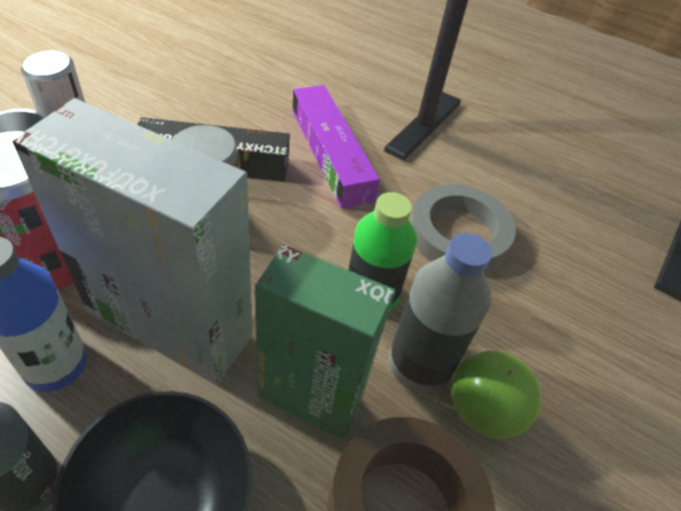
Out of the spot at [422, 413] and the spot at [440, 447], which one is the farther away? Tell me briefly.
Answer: Probably the spot at [422, 413].
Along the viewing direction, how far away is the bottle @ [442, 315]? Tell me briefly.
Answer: The camera is 16.5 inches from the bottle @ [442, 315].
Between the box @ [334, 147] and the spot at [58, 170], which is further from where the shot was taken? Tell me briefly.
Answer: The box @ [334, 147], it's more distant.
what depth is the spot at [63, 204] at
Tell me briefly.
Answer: Depth: 15.3 inches.
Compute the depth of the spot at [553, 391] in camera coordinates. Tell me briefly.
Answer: It's 20.7 inches away.
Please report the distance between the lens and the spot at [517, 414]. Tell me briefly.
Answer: It's about 17.6 inches away.
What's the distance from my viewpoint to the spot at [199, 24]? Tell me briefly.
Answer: 34.5 inches or so.
